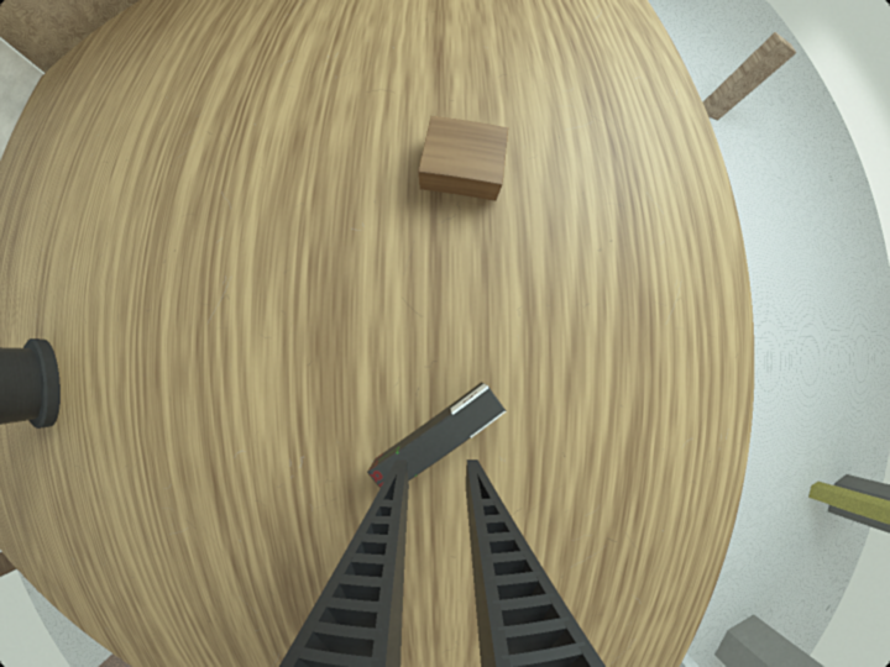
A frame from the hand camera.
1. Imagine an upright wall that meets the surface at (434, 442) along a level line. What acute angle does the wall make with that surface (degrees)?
90°.
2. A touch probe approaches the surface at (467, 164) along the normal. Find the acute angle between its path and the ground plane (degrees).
90°.
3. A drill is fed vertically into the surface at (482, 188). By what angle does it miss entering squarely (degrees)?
90°.
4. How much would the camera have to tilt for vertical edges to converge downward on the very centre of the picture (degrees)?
4°.
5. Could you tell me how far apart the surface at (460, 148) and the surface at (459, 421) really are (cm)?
14.5 centimetres.
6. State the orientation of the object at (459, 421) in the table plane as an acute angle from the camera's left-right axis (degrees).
37°.
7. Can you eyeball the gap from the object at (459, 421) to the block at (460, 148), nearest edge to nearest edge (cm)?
10.6 centimetres.
